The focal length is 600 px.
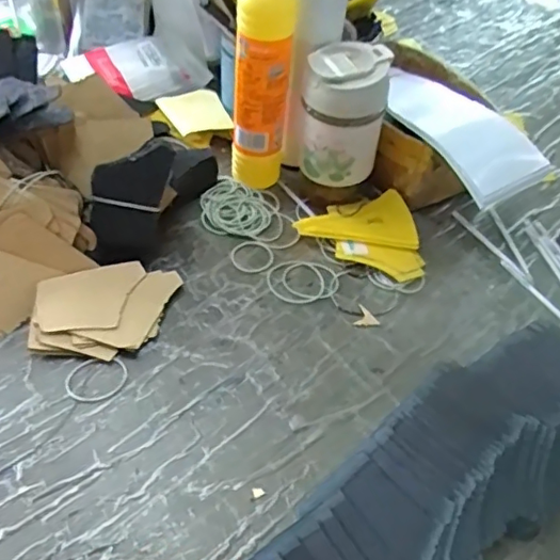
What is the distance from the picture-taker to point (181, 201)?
2.042 feet

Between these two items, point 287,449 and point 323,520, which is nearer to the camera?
point 323,520

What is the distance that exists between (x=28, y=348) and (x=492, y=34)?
82.3 cm

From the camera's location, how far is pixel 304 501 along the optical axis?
42.7 cm

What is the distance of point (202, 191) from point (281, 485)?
1.088 ft

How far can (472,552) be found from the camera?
15.68 inches

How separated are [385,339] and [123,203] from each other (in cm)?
27.1

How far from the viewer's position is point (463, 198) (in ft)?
2.208

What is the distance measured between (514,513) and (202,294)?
0.312 m

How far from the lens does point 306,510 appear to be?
16.52 inches

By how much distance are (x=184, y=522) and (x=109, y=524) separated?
0.167 feet

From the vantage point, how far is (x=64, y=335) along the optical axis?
497mm

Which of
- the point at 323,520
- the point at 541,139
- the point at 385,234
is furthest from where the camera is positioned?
the point at 541,139

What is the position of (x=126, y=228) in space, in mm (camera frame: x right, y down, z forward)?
(-144, -48, 556)

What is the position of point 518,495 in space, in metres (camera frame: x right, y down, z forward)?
(0.166, 0.150, 0.413)

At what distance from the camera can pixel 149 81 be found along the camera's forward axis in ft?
2.434

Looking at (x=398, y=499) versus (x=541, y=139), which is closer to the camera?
(x=398, y=499)

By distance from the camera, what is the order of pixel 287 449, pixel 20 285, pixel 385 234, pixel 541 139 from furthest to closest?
1. pixel 541 139
2. pixel 385 234
3. pixel 20 285
4. pixel 287 449

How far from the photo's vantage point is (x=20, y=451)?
0.439 m

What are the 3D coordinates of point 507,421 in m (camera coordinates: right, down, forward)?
(0.161, 0.101, 0.422)

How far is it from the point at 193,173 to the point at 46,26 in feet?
1.282

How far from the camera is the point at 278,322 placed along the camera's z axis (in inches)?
21.33

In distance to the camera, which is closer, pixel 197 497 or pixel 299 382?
pixel 197 497
